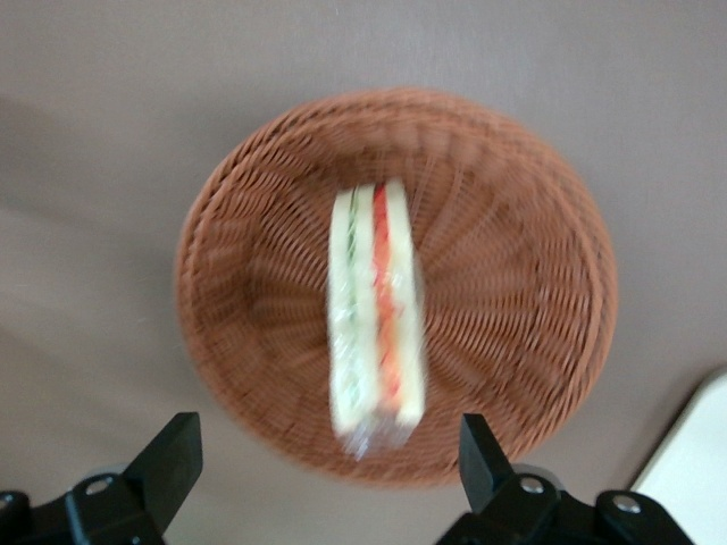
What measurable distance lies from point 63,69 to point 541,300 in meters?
0.38

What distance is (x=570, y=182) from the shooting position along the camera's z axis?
0.25 m

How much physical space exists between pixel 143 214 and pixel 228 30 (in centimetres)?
15.0

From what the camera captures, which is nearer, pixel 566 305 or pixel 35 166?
pixel 566 305

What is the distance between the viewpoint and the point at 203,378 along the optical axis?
0.32m

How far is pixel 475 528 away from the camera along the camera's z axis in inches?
3.27

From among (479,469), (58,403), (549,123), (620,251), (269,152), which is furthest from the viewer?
(58,403)

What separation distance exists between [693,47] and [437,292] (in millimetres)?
219

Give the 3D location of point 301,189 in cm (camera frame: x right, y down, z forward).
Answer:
(-4.6, -6.3, 31.0)

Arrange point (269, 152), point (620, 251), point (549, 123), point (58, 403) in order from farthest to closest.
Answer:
point (58, 403), point (620, 251), point (549, 123), point (269, 152)

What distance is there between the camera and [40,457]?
45.1cm

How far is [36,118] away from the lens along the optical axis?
1.052 ft

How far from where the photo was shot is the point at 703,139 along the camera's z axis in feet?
0.94

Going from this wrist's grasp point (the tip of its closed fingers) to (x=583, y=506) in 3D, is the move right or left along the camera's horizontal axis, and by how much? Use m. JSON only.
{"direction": "right", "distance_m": 0.063}

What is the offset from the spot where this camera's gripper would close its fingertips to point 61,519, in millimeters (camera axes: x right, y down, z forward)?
(-55, 1, -66)

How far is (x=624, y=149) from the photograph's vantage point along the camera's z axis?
0.29m

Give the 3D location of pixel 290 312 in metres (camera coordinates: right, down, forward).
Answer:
(-0.060, 0.027, 0.345)

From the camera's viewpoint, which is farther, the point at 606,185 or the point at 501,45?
the point at 606,185

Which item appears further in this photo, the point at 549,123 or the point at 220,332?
the point at 220,332

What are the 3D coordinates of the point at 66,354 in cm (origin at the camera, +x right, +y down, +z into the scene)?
(-27.4, 7.0, 39.9)

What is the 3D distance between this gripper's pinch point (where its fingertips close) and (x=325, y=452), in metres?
0.21

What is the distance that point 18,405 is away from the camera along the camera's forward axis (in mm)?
428

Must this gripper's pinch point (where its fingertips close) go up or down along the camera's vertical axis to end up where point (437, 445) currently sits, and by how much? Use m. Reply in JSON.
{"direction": "down", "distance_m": 0.083}

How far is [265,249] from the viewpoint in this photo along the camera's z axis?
12.88 inches

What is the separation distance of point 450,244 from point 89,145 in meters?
0.28

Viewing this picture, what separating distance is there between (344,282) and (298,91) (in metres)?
0.14

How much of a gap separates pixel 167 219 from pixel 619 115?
0.33 m
